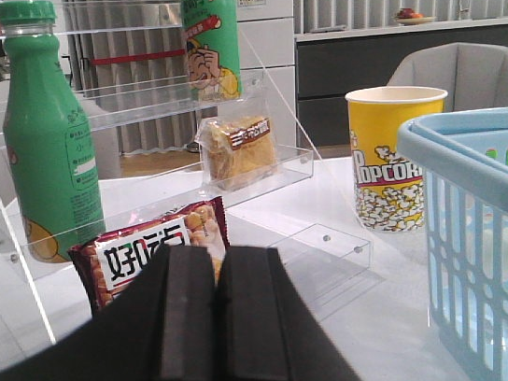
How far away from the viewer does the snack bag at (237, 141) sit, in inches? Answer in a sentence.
Seen from the camera, the snack bag at (237, 141) lies at a depth of 19.0 in.

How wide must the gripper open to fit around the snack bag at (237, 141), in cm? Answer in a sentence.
The width of the snack bag at (237, 141) is 8.3 cm.

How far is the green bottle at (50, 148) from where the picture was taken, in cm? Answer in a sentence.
The green bottle at (50, 148) is at a depth of 35.1 cm.

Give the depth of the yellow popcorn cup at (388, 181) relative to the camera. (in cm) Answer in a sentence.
The estimated depth of the yellow popcorn cup at (388, 181) from the camera is 58.0 cm.

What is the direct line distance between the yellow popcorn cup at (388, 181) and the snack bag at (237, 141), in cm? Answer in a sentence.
Taking depth into account, the yellow popcorn cup at (388, 181) and the snack bag at (237, 141) are 22.2 cm apart.

